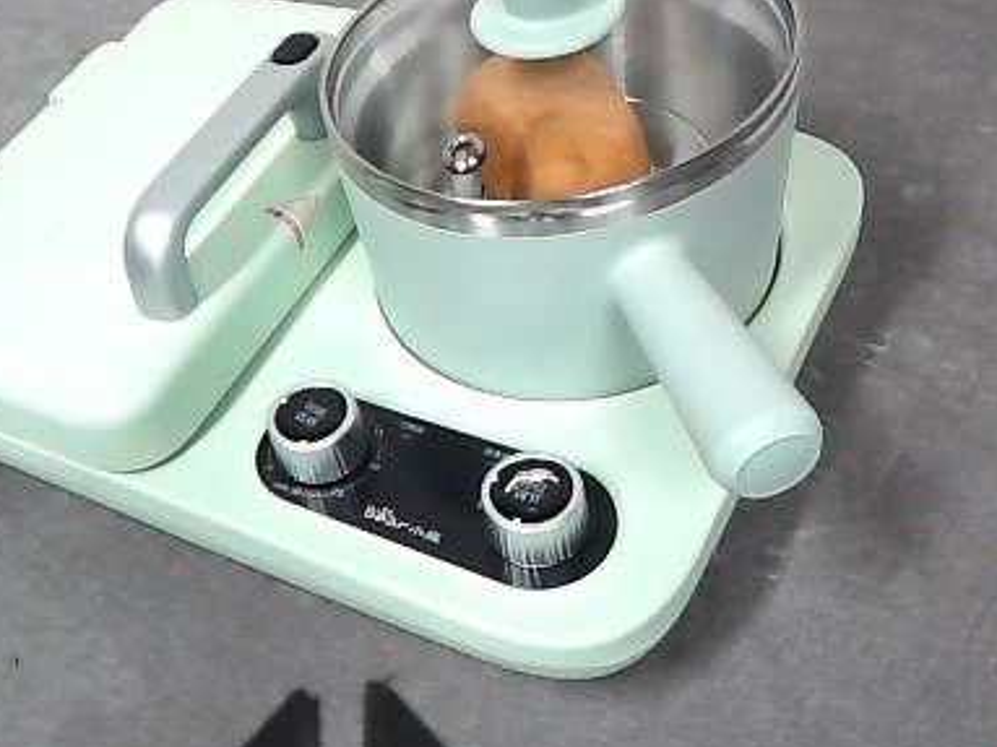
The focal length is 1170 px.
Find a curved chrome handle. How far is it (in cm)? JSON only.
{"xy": [212, 175], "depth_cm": 42.6}
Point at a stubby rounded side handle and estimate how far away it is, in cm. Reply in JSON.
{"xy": [722, 386], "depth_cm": 32.3}
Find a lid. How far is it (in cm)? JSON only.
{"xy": [563, 45], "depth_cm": 37.8}
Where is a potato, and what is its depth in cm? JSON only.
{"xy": [542, 126], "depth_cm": 38.5}
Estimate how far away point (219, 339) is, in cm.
44.0
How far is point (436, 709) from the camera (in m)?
0.413
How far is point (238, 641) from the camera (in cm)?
44.8
